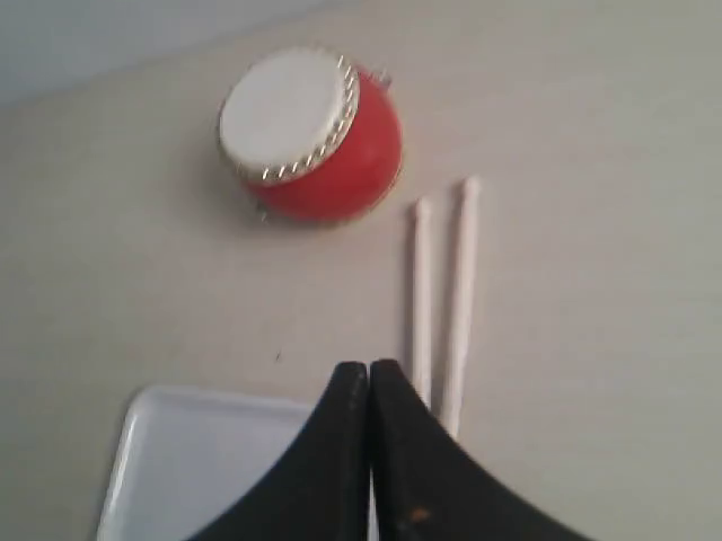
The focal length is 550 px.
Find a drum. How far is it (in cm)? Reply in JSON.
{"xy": [309, 132], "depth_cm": 38.6}
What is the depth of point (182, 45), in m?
0.651
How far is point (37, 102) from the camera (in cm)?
77.6
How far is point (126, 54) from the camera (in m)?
0.670
